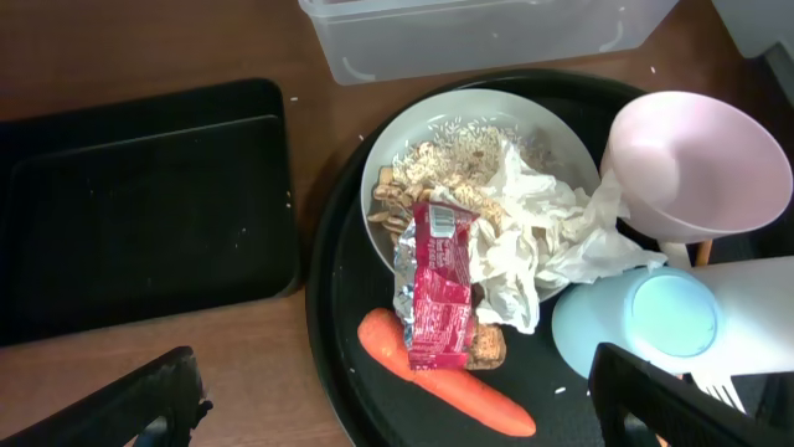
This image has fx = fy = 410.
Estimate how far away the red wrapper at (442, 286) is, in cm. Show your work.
Physical size: about 10.6 cm
Opposite edges: (439, 368), (446, 205)
Size in the image = sqrt((446 - 439)^2 + (368 - 205)^2) = 163 px
Distance = focal length * physical size / size in the image = 410 * 10.6 / 163 = 26.7 cm
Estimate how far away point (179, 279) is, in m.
0.318
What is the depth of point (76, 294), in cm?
31.6
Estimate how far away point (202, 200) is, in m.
0.339
